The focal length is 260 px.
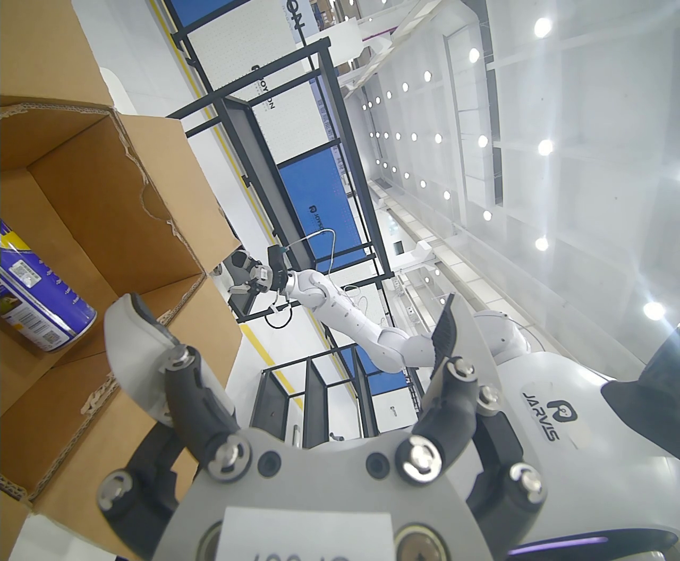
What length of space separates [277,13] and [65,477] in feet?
10.707

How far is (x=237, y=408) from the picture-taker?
1.557 meters

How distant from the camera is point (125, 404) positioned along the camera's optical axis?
0.194 m

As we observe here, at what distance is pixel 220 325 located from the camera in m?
0.367

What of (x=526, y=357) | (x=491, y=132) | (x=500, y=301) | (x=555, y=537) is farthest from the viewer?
(x=500, y=301)

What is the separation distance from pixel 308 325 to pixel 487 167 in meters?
4.370

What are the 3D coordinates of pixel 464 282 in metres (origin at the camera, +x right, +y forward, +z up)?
(3.095, 5.593, 0.061)

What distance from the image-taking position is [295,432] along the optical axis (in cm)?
201.4

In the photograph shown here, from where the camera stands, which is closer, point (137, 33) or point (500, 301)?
point (137, 33)

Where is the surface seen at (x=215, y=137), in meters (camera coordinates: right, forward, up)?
(-1.141, 2.585, 1.530)

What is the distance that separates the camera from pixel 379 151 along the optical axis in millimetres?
6573

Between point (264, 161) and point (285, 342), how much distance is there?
1887 millimetres

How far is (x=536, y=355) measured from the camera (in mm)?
430

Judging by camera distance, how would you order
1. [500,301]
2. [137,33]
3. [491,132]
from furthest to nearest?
1. [500,301]
2. [491,132]
3. [137,33]

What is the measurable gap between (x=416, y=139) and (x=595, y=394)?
703.8 cm

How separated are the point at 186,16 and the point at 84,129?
3073mm

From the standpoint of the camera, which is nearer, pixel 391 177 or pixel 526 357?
pixel 526 357

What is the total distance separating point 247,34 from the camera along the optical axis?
7.227ft

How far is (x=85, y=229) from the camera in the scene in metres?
0.337

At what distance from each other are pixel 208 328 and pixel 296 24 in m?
3.082

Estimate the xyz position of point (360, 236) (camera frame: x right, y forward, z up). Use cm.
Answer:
(47.1, 336.0, 64.5)

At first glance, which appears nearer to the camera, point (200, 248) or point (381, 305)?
point (200, 248)

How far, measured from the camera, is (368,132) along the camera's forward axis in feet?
20.870
